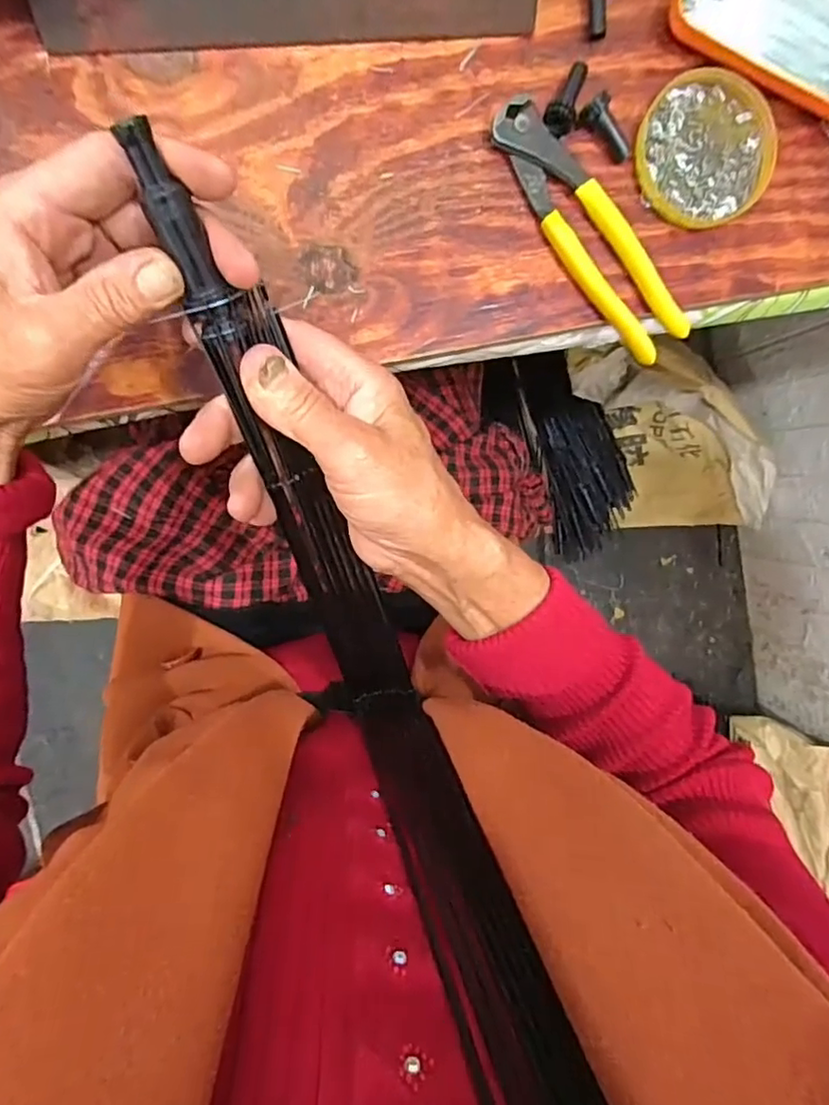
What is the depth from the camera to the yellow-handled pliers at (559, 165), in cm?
35.1
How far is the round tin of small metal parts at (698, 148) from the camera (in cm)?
35.9
